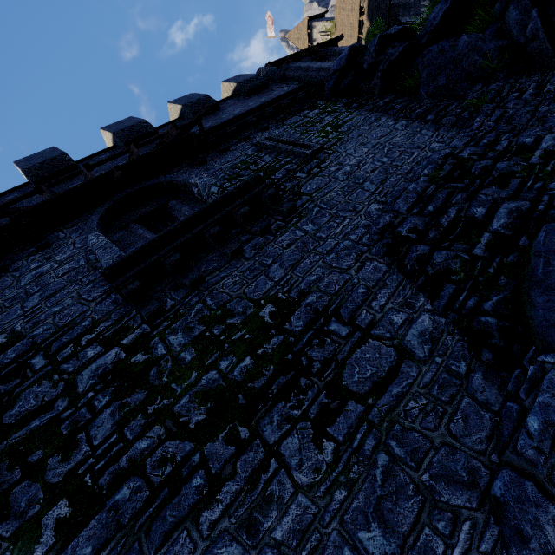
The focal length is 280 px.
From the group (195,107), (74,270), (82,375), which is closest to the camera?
(82,375)

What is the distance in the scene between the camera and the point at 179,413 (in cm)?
372

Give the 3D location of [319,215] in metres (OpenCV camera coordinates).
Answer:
(0.96, -1.41, 6.32)

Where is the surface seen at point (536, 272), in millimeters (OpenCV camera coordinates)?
(3460, -64, 3709)

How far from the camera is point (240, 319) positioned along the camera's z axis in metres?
4.64

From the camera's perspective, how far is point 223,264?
18.5 feet

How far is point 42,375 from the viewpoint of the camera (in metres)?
4.41

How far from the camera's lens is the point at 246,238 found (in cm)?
610

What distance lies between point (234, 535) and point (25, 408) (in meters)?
3.56

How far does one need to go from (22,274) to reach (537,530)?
30.4ft

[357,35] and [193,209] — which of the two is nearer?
[193,209]

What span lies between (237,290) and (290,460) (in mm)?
2816

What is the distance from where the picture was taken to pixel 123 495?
3174 millimetres

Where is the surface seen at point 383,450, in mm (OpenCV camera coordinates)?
(1197, 1949, 3127)

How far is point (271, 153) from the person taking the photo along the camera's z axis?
8984mm

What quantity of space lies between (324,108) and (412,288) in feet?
31.5

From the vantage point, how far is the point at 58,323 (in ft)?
16.9

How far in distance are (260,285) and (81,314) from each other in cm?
341

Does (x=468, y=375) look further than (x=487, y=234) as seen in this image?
No

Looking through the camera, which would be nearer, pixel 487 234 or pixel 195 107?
pixel 487 234

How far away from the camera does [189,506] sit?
302 centimetres

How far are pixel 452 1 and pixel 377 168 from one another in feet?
31.8

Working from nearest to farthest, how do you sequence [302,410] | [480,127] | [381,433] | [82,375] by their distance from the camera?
[381,433]
[302,410]
[82,375]
[480,127]
